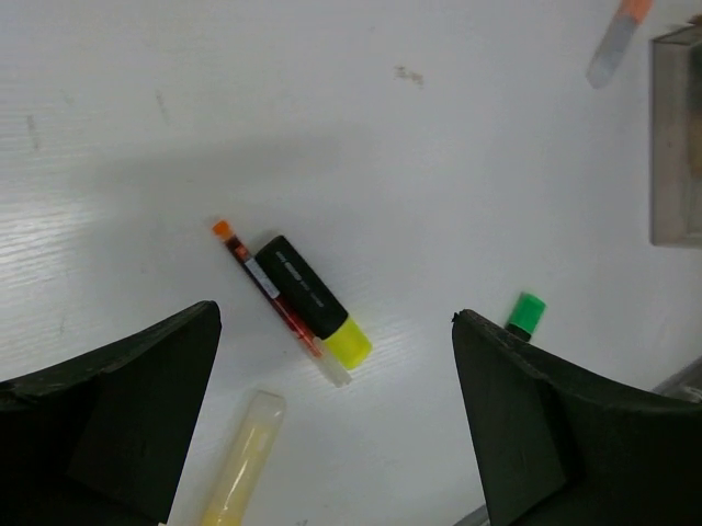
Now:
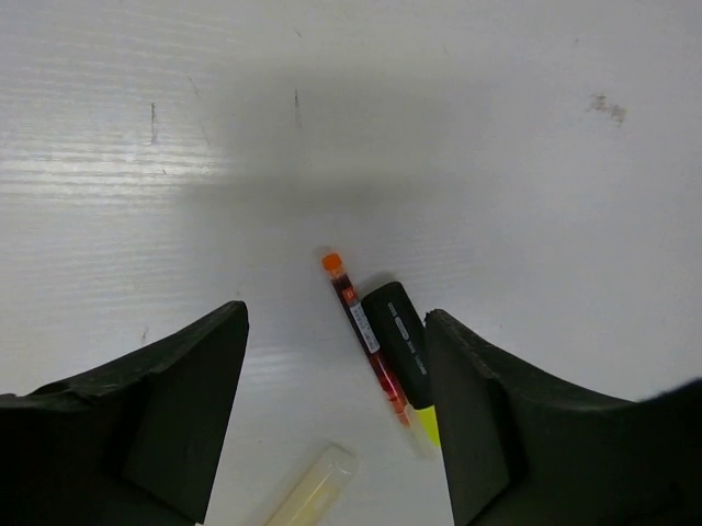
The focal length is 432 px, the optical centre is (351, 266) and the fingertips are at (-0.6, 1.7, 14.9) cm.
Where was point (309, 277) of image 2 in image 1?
[203, 243]
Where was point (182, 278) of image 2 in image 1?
[87, 267]
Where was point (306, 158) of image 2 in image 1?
[179, 142]
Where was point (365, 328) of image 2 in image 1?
[263, 278]
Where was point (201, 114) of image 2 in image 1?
[77, 118]
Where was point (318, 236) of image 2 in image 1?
[204, 207]
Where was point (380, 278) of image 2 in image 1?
[265, 235]
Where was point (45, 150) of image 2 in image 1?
out of view
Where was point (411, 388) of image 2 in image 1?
[313, 321]
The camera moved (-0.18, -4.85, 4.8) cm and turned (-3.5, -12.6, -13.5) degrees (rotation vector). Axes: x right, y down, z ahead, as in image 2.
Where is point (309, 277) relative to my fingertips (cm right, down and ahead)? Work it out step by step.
Same point in image 1: (203, 243)
Lens distortion: small
With the camera's turn undone = (203, 243) rotated by (3.5, 12.6, 13.5) degrees = (314, 196)
Disparity in y = 196 − 277 = -81 px
Pixels from centre = 196 − 266 = -70 px
Depth = (focal length × move down − pixels from centre × move ahead) ÷ disparity = (432 × (-4.85) − (-70) × 4.8) ÷ (-81) = (-2095.2 − (-336)) ÷ (-81) = -1759.2 ÷ (-81) = 21.7 cm
Right of the camera = (x − centre x) × depth ÷ focal length = (309 − 351) × 21.7 ÷ 432 = -2.1 cm
Down from the camera = (y − centre y) × depth ÷ focal length = (277 − 266) × 21.7 ÷ 432 = 0.6 cm
From the fingertips = (right, down, depth) − fingertips = (-2.1, 0.6, 21.7) − (-0.6, 1.7, 14.9) = (-1.5, -1.1, 6.8) cm
Between the fingers? no
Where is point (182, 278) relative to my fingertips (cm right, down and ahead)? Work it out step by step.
Same point in image 1: (87, 267)
Lens distortion: small
With the camera's turn undone = (87, 267) rotated by (3.5, 12.6, 13.5) degrees = (211, 196)
Disparity in y = 196 − 278 = -82 px
Pixels from centre = 196 − 266 = -70 px
Depth = (focal length × move down − pixels from centre × move ahead) ÷ disparity = (432 × (-4.85) − (-70) × 4.8) ÷ (-82) = (-2095.2 − (-336)) ÷ (-82) = -1759.2 ÷ (-82) = 21.5 cm
Right of the camera = (x − centre x) × depth ÷ focal length = (182 − 351) × 21.5 ÷ 432 = -8.4 cm
Down from the camera = (y − centre y) × depth ÷ focal length = (278 − 266) × 21.5 ÷ 432 = 0.6 cm
From the fingertips = (right, down, depth) − fingertips = (-8.4, 0.6, 21.5) − (-0.6, 1.7, 14.9) = (-7.8, -1.1, 6.6) cm
Between the fingers? no
